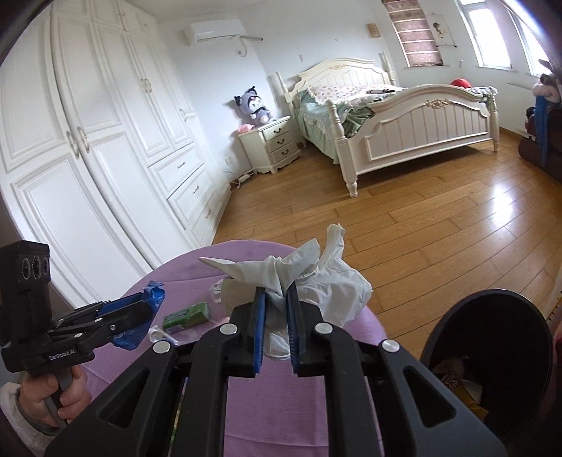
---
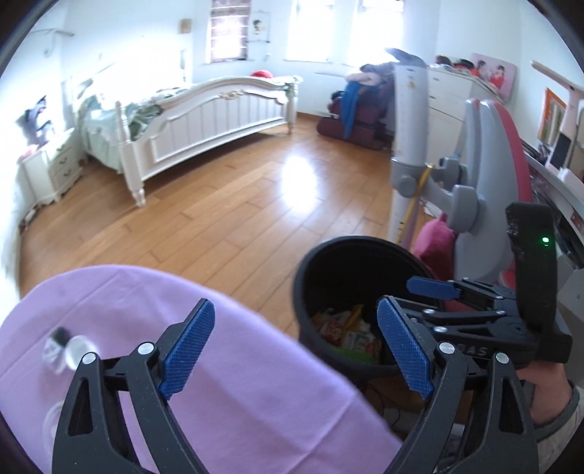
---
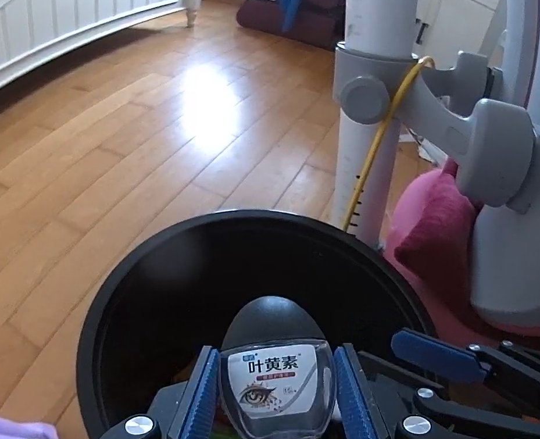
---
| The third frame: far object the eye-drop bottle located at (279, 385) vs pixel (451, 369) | pixel (451, 369) |
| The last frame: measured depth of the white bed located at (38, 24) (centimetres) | 113 |
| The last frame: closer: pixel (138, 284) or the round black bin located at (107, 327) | round black bin located at (107, 327) |
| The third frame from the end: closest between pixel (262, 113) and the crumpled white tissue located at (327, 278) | crumpled white tissue located at (327, 278) |
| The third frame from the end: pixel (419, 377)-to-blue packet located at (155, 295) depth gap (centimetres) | 11 |
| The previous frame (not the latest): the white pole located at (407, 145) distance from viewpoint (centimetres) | 42 |
